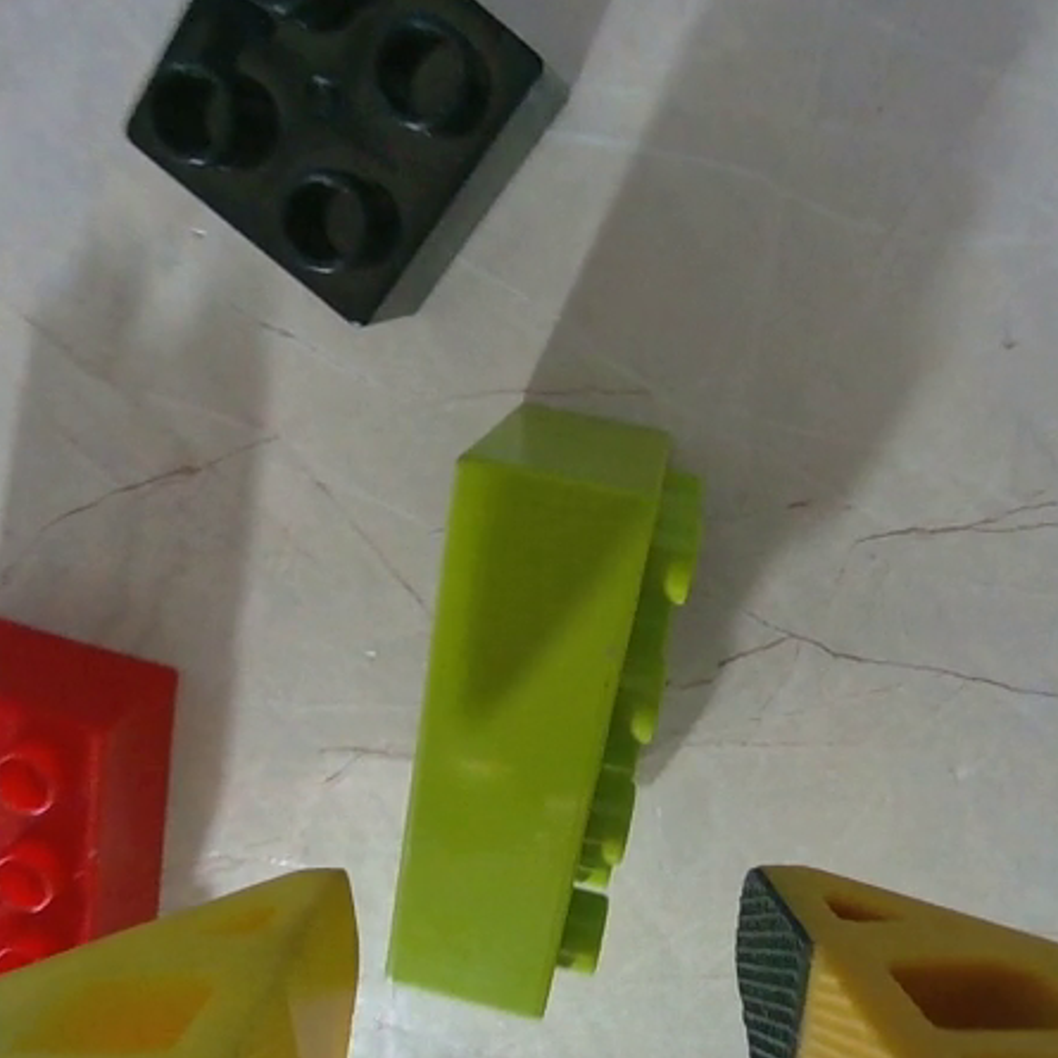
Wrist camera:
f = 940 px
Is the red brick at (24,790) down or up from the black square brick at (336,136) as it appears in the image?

down

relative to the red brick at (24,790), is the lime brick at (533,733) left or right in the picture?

right

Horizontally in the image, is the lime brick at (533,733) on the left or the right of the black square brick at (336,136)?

right

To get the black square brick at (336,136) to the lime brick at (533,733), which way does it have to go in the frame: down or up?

down

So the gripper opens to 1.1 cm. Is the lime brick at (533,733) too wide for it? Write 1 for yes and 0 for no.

1

